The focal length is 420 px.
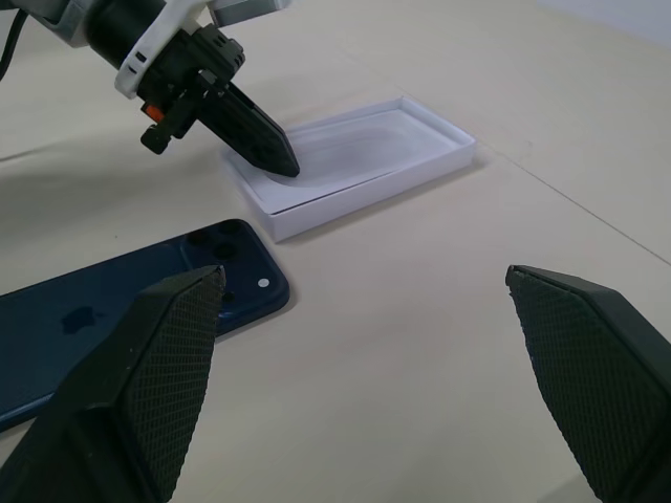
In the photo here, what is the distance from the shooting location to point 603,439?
0.068 meters

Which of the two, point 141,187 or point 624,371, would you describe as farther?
point 141,187

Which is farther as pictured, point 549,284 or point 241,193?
point 241,193

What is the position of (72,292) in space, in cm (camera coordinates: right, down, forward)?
(-13.2, 2.2, 21.1)

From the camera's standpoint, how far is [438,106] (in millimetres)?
360

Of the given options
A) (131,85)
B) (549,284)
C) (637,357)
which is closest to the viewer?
(637,357)

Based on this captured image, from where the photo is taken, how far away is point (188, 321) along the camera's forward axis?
7.8 centimetres

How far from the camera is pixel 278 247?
0.240 metres

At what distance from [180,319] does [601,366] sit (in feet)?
0.239

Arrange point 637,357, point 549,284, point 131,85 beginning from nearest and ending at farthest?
point 637,357 < point 549,284 < point 131,85

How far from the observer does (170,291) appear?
76mm

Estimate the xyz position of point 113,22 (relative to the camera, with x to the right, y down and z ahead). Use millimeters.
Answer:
(-118, -125, 223)

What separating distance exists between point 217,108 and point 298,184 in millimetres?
69

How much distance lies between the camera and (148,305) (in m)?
0.073

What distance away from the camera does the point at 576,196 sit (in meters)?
0.267

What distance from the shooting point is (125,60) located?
8.78 inches

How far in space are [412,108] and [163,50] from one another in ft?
0.661

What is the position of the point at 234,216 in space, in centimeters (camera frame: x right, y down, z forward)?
(-6.0, -2.2, 26.1)

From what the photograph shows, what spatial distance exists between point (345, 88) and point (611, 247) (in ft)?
0.870

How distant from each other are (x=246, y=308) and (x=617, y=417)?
16.4 cm

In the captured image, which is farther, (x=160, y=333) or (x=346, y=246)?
(x=346, y=246)

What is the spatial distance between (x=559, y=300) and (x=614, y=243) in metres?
0.201

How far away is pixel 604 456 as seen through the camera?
6.8cm
